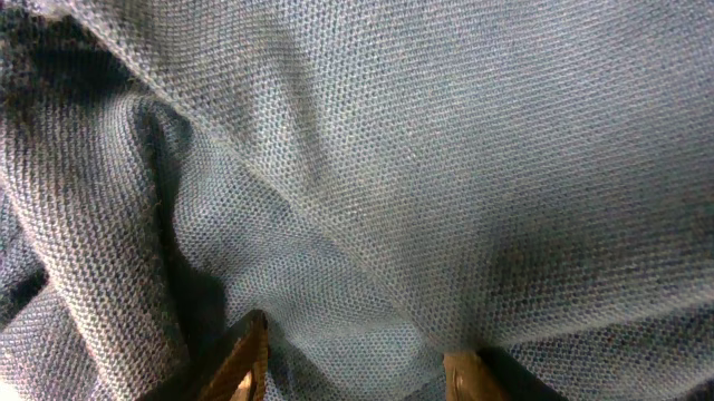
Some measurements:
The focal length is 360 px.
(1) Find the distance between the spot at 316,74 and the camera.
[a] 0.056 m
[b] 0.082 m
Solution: b
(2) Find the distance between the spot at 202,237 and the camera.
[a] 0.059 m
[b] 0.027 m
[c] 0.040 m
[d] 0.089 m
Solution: d
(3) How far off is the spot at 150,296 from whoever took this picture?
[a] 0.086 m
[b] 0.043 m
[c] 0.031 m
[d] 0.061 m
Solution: a
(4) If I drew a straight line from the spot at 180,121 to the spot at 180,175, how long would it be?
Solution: 0.014 m
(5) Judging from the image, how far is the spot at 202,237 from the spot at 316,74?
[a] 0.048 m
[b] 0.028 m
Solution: a
